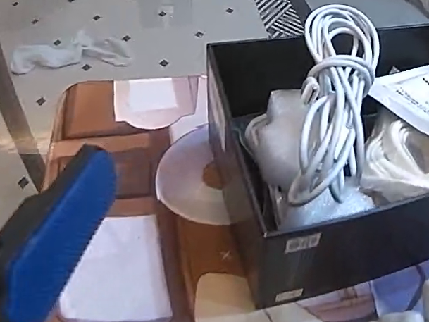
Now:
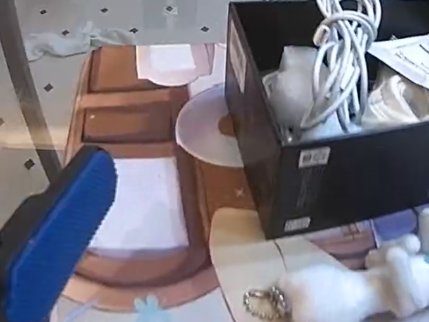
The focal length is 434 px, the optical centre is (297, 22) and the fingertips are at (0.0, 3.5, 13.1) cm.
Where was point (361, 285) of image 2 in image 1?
out of view
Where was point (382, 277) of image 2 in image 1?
out of view
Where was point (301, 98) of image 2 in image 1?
[290, 160]
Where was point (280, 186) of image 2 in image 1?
[266, 264]
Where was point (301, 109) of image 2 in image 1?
[289, 172]
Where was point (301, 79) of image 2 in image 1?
[289, 136]
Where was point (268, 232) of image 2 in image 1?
[257, 301]
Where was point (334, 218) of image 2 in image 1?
[330, 283]
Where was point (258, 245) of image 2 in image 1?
[247, 315]
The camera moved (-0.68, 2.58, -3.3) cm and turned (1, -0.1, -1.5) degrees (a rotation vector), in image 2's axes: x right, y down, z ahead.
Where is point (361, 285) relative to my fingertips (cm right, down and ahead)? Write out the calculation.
Match in image 1: out of view, so can't triangulate
Estimated depth ≈ 16.3 cm
Right of the camera ≈ 2.8 cm
Down from the camera ≈ 11.5 cm
From the fingertips = (right, down, depth) - fingertips = (2.8, 11.5, 16.3) - (0.0, 3.5, 13.1) = (2.8, 8.0, 3.2) cm
Would closing now pinch that exact spot? no
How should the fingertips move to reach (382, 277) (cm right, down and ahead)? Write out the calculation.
Match in image 1: out of view, so can't triangulate
Estimated depth ≈ 16.6 cm
Right of the camera ≈ 3.8 cm
Down from the camera ≈ 11.3 cm
From the fingertips = (right, down, depth) - fingertips = (3.8, 11.3, 16.6) - (0.0, 3.5, 13.1) = (3.8, 7.8, 3.5) cm
Would closing now pinch that exact spot? no
